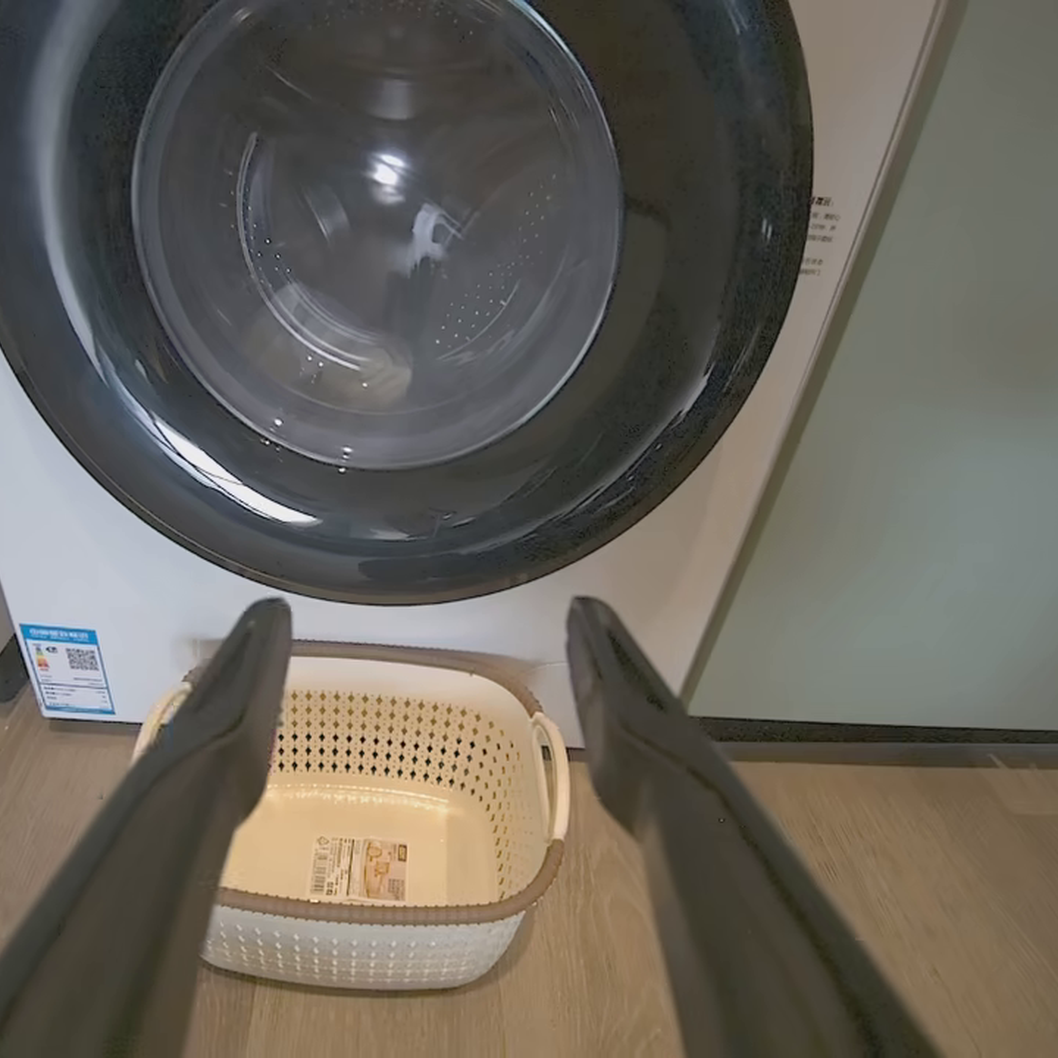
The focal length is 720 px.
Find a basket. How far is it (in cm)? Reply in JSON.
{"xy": [396, 850], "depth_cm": 62.1}
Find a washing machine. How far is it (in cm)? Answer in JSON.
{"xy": [376, 262], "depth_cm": 46.1}
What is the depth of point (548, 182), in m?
0.411
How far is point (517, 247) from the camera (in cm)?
43.8
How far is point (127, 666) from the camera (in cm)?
64.9
